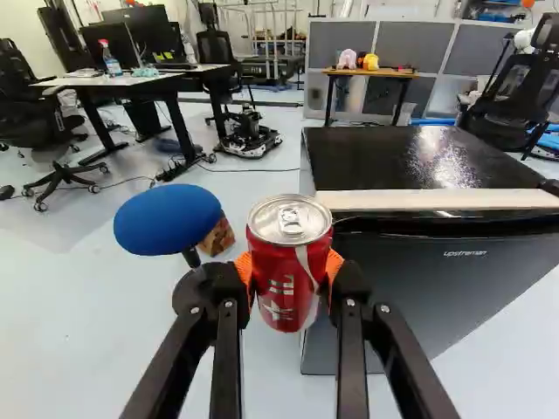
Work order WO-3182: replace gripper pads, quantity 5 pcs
How much distance separates the camera from the yellow toy at (371, 62)? 2.32 meters
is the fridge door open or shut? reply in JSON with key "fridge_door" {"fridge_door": "shut"}
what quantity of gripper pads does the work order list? The work order lists 5 pcs of gripper pads.
So how far away from us is the pink toy at (347, 58) in this picture? 2.41 meters
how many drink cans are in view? There is one drink can in view.
For this image, determine the depth of the red can at (284, 261). 0.13 meters
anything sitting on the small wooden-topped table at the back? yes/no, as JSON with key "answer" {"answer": "yes"}
What's the depth of the spot at (109, 57) in this frame? 1.44 meters
